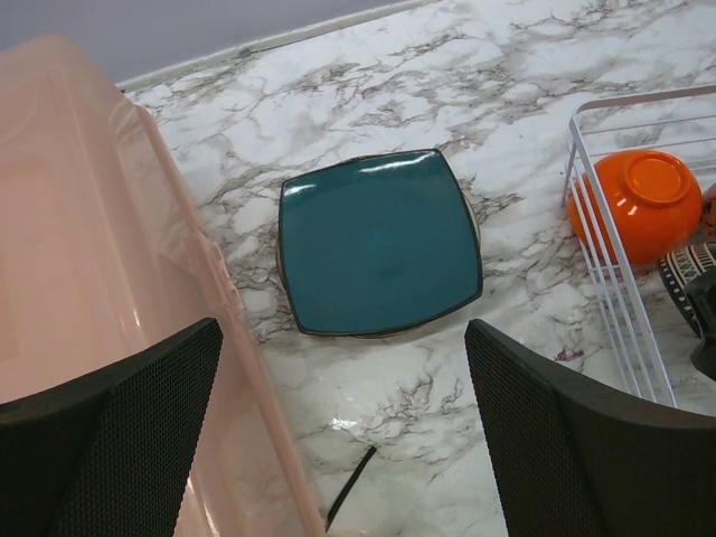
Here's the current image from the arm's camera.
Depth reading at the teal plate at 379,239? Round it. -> Approx. 0.43 m.
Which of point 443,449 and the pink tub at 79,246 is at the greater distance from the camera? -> Point 443,449.
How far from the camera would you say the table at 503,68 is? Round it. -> Approx. 0.54 m.
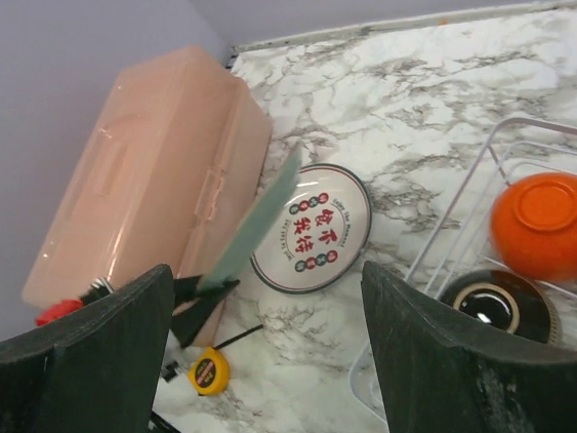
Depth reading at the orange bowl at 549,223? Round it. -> Approx. 0.36 m.
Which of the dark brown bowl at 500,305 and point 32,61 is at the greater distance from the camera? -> Point 32,61.
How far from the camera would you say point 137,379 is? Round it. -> Approx. 0.11 m.
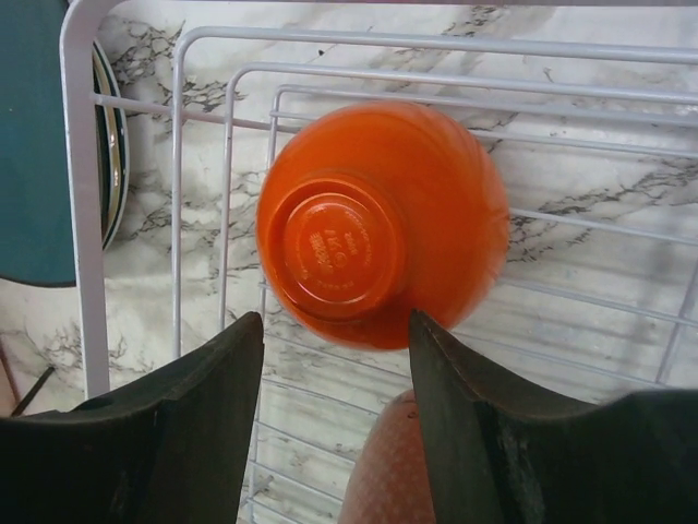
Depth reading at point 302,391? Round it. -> Approx. 0.27 m.
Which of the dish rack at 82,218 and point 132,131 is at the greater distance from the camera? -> Point 132,131.
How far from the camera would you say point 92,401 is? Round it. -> Approx. 0.08 m.
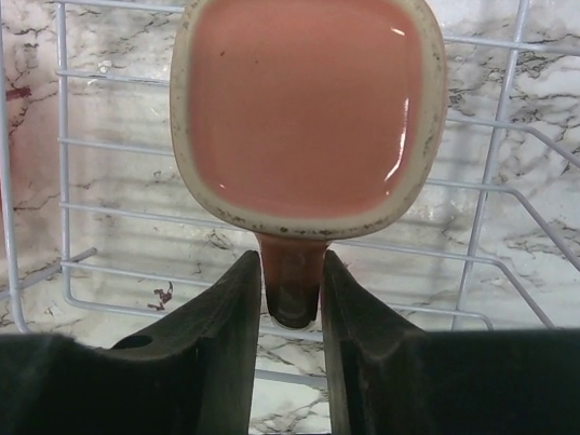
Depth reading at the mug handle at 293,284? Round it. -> Approx. 0.12 m.
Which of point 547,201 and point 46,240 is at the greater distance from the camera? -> Point 46,240.
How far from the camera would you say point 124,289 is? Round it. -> Approx. 0.24 m.
